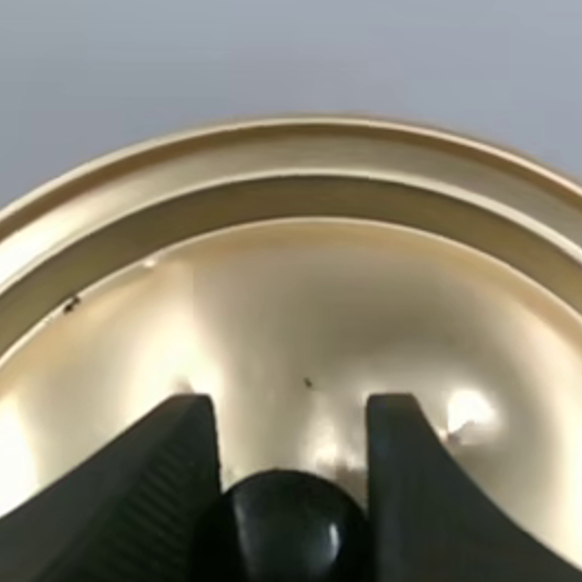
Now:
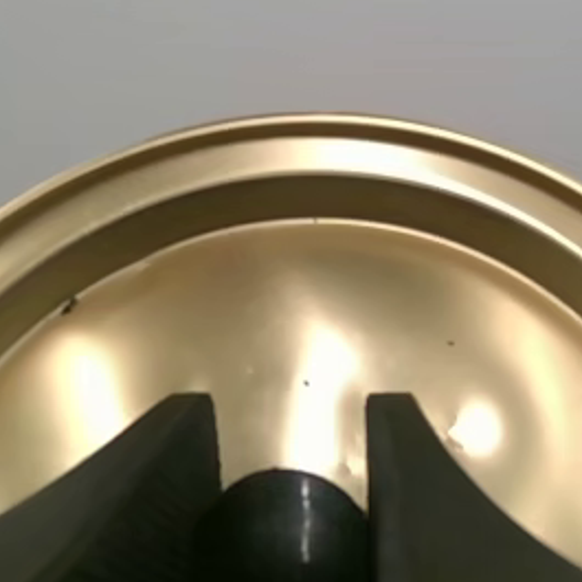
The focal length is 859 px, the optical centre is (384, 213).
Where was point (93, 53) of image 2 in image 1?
out of view
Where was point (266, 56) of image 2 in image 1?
out of view
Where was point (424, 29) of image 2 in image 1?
out of view
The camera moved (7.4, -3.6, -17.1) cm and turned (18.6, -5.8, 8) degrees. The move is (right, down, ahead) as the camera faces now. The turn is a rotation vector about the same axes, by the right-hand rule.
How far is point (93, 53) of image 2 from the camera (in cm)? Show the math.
Match in image 1: out of view, so can't triangulate
Depth ≈ 46.8 cm
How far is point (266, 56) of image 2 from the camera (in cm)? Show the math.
Match in image 1: out of view, so can't triangulate
Depth ≈ 47.5 cm
